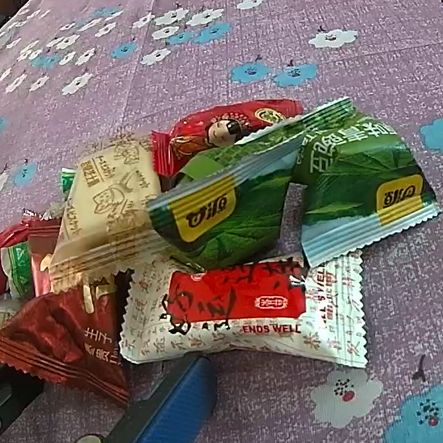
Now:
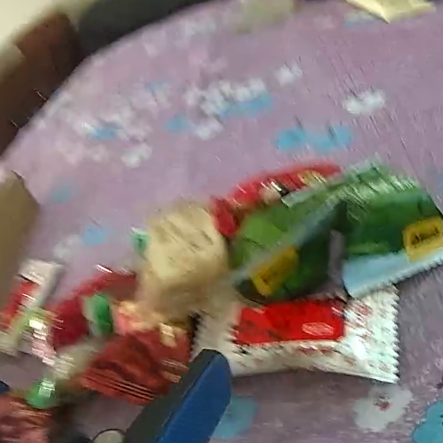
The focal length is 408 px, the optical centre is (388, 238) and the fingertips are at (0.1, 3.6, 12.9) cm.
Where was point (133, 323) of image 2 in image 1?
[53, 283]
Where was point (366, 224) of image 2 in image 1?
[331, 177]
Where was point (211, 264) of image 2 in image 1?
[142, 210]
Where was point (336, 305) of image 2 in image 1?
[293, 272]
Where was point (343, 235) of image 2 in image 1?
[303, 189]
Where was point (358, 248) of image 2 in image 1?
[323, 208]
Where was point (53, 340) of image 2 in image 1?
out of view
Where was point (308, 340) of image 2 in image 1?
[261, 318]
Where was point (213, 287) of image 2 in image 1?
[143, 239]
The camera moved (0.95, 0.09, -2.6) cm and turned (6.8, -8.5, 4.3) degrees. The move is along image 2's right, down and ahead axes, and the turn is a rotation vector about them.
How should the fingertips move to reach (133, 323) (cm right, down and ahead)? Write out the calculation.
In image 1: (53, 283)
Lens distortion: significant, but it mostly cancels in the depth
Corrected for the turn = (53, 283) rotated by (-6.8, 8.5, -4.3) degrees = (143, 347)
Parallax in y = 347 - 323 = 24 px
Pixels from centre = 347 - 238 = 109 px
Depth = (focal length × move down - pixels from centre × move ahead) / parallax = (408 × 0.09 - 109 × (-2.6)) / 24 = (36.72 - (-283.4)) / 24 = 320.12 / 24 = 13.3 cm
Right of the camera ≈ -9.9 cm
Down from the camera ≈ 3.3 cm
Offset = (right, down, depth) - fingertips = (-9.9, 3.3, 13.3) - (0.1, 3.6, 12.9) = (-10.0, -0.3, 0.4) cm
Between the fingers? no
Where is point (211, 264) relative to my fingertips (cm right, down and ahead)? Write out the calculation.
In image 1: (142, 210)
Lens distortion: too large to triangulate
Estimated depth ≈ 15.1 cm
Right of the camera ≈ -7.0 cm
Down from the camera ≈ 1.0 cm
Offset = (right, down, depth) - fingertips = (-7.0, 1.0, 15.1) - (0.1, 3.6, 12.9) = (-7.1, -2.6, 2.2) cm
Between the fingers? no
